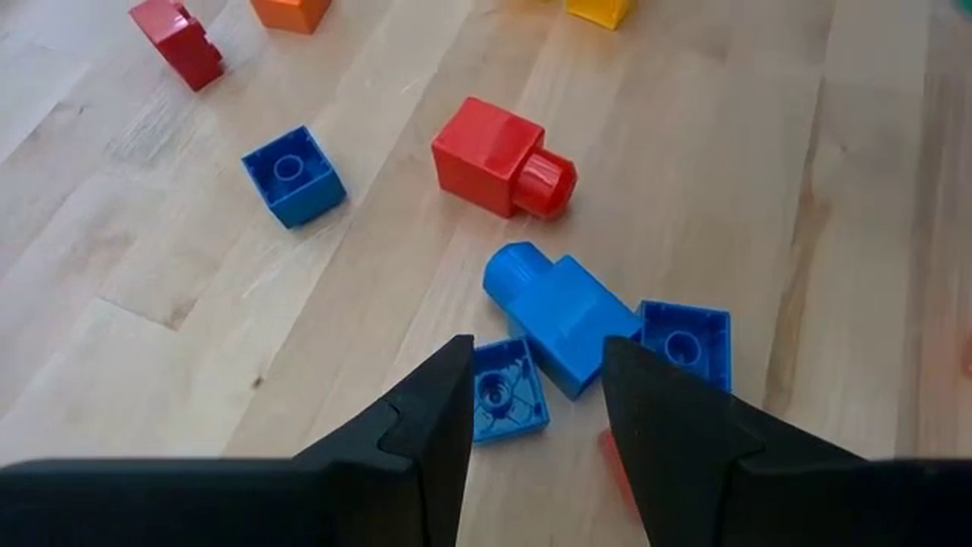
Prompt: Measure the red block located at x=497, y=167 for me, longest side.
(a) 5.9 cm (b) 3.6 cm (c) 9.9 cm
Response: (a)

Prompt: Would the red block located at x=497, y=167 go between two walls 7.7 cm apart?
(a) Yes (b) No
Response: (a)

